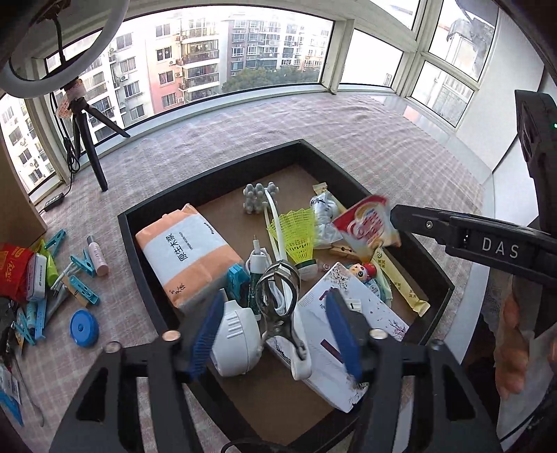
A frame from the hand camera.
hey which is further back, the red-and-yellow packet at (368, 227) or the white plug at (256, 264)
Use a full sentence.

Given the red-and-yellow packet at (368, 227) and the white plug at (256, 264), the farther one from the lens is the white plug.

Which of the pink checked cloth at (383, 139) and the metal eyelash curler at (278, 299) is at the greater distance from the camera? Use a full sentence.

In terms of distance to the camera, between the pink checked cloth at (383, 139) and the metal eyelash curler at (278, 299) the larger belongs to the pink checked cloth.

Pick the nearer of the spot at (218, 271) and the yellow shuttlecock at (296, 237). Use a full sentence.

In the depth comparison of the spot at (218, 271) and the yellow shuttlecock at (296, 237), the closer one is the spot at (218, 271).

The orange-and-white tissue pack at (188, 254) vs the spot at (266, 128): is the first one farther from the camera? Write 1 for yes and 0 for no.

0

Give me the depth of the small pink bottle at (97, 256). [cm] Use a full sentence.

In camera coordinates, the small pink bottle at (97, 256) has a depth of 21.8cm.

